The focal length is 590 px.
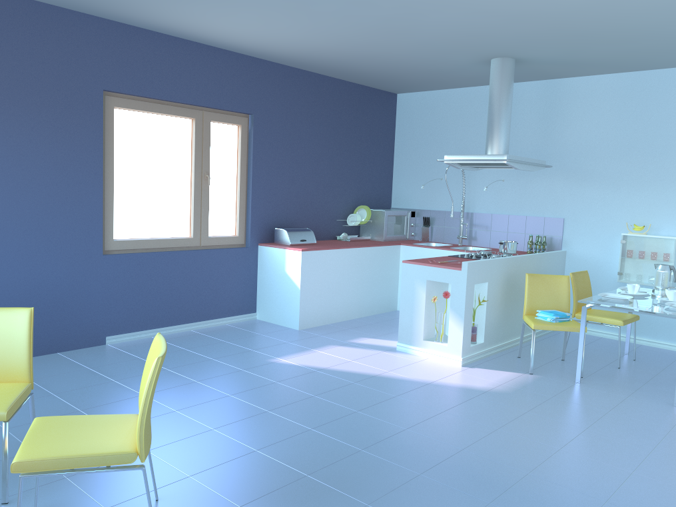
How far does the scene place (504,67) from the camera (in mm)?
5102

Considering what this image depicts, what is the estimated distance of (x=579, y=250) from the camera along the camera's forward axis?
582 cm

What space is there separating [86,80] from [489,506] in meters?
3.90

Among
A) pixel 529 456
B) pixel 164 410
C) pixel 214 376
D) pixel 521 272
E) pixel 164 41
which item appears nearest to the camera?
pixel 529 456

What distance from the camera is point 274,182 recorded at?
19.2 feet

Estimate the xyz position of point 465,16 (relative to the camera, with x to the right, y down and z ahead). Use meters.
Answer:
(0.86, -1.60, 4.00)

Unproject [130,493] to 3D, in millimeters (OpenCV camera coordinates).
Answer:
(-866, 999, 2463)

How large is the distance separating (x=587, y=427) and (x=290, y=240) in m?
3.15

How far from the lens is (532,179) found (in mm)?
6109

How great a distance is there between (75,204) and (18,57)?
1065 mm

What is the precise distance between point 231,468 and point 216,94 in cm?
352

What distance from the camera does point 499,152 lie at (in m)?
5.18

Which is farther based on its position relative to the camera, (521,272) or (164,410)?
(521,272)

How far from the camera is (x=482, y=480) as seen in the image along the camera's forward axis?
8.88 ft

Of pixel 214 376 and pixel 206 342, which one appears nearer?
pixel 214 376

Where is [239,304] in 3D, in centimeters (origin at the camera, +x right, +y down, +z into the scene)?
(-95, 49, 567)

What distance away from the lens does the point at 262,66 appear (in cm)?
559

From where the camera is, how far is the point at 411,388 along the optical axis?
3962 millimetres

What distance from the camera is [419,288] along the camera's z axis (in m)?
4.74

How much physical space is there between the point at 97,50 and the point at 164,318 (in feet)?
7.20

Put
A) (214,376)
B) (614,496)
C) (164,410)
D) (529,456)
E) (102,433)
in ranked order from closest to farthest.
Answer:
(102,433) → (614,496) → (529,456) → (164,410) → (214,376)

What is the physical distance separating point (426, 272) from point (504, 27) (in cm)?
189

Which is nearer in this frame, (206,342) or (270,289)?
(206,342)
